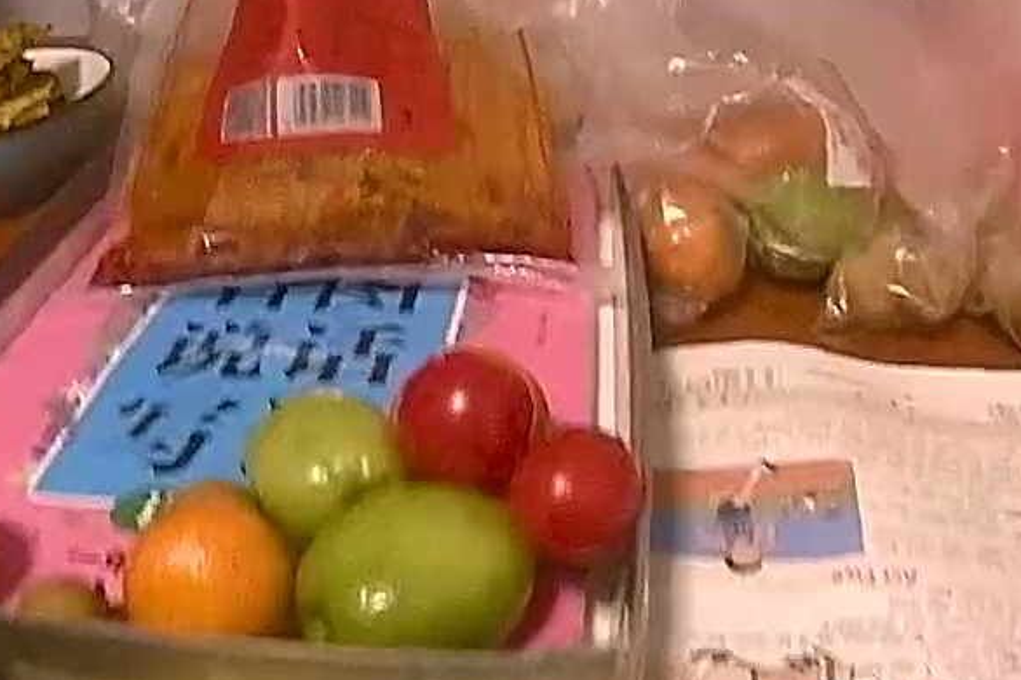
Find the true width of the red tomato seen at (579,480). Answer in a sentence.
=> The physical width of the red tomato seen at (579,480) comes out to 1.1 inches.
